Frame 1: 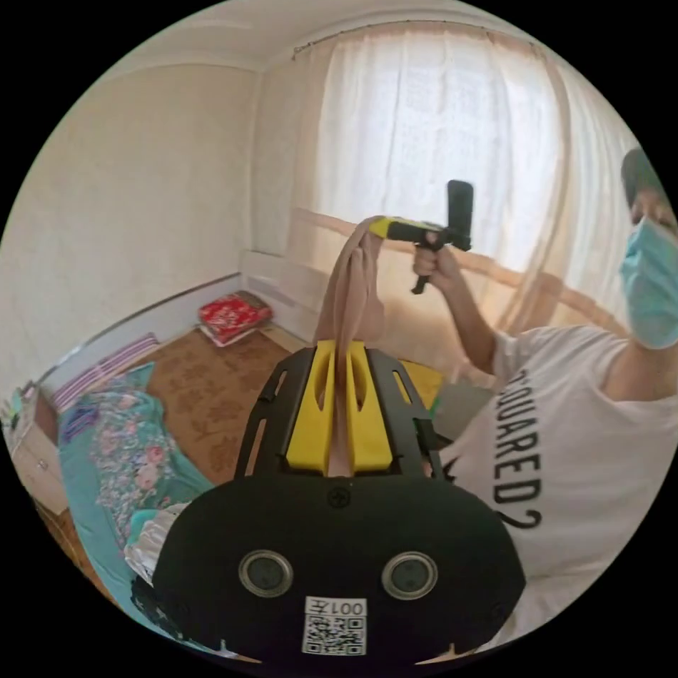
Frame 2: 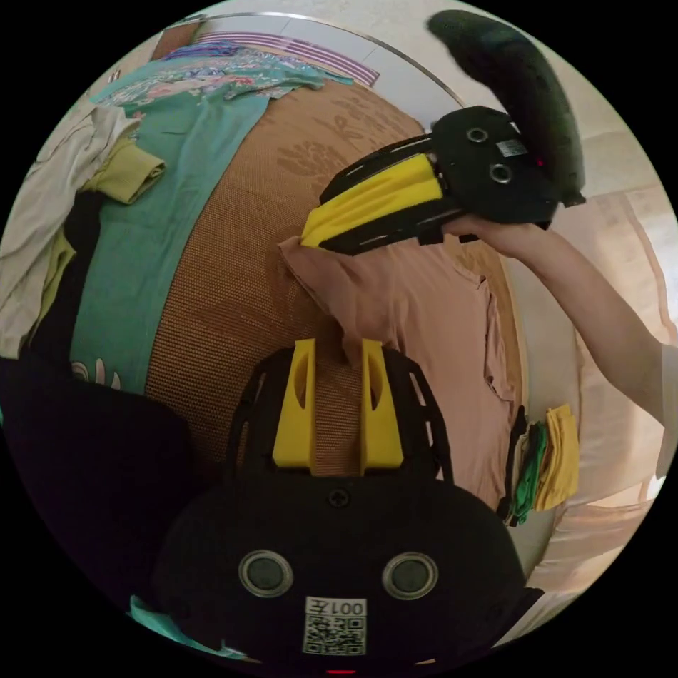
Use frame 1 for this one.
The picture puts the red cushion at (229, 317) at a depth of 2.31 m.
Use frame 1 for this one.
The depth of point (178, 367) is 1.80 m.
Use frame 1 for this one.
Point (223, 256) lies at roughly 2.42 m from the camera.
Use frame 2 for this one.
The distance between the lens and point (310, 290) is 0.27 m.
